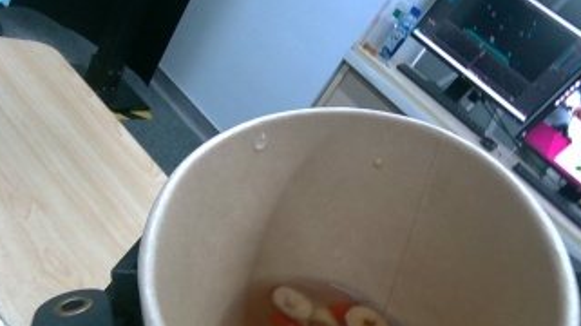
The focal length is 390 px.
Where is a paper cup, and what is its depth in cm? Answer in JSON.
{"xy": [342, 196], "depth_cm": 12.0}
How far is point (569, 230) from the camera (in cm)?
118.1
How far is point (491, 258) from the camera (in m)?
0.087
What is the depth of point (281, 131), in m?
0.099
